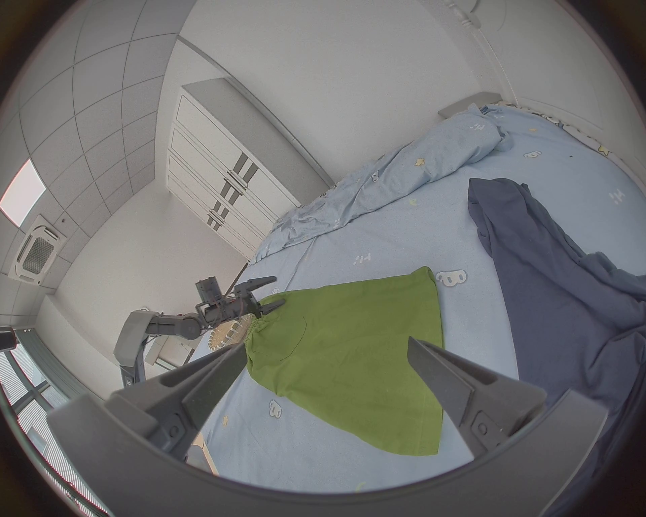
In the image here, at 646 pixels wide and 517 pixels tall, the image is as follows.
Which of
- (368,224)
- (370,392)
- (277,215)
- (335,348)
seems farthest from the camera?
(277,215)

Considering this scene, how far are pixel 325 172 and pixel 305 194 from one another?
1.254 feet

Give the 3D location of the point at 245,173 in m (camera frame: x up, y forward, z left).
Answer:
(0.736, 1.340, 0.663)

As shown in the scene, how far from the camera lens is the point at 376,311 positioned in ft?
0.949

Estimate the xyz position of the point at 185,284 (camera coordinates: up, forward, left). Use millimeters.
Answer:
(-492, 2886, 2691)

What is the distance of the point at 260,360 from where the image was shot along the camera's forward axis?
365mm

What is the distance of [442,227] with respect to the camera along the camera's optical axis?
1.057 feet

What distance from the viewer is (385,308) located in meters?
0.283

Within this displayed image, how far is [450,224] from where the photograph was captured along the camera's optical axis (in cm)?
31.1

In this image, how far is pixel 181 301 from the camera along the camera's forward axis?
277.9 centimetres

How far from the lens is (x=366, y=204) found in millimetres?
589

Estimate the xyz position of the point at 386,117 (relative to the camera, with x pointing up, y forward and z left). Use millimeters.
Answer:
(1095, 1072, -500)

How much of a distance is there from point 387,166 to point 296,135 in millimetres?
1255

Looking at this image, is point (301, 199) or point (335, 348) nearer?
point (335, 348)

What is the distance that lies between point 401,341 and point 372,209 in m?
0.458

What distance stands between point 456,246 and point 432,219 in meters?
0.108

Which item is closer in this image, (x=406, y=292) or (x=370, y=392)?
(x=370, y=392)

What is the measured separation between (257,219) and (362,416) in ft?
6.116

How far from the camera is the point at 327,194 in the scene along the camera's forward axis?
109.0cm

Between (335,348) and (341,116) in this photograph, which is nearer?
(335,348)

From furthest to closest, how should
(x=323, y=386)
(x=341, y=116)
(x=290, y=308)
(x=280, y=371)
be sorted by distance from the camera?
(x=341, y=116) → (x=290, y=308) → (x=280, y=371) → (x=323, y=386)

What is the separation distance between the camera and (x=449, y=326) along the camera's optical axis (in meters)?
0.204

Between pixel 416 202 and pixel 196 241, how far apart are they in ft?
13.023
